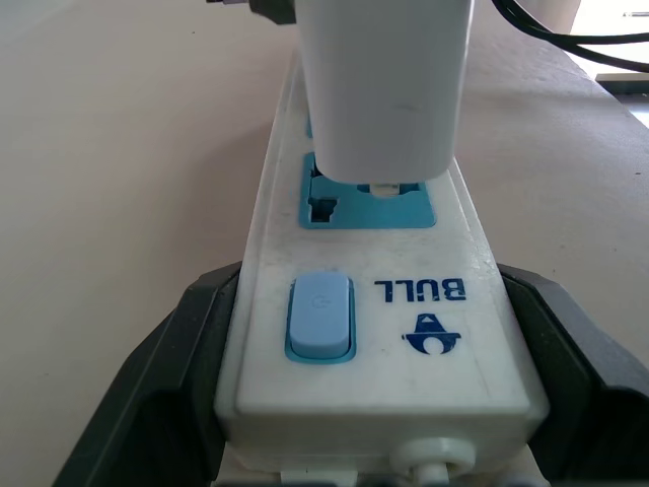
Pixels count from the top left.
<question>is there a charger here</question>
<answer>Yes</answer>
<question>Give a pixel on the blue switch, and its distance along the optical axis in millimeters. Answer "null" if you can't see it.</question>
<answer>(320, 317), 75 millimeters</answer>
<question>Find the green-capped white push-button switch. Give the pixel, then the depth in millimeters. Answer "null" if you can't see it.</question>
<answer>null</answer>
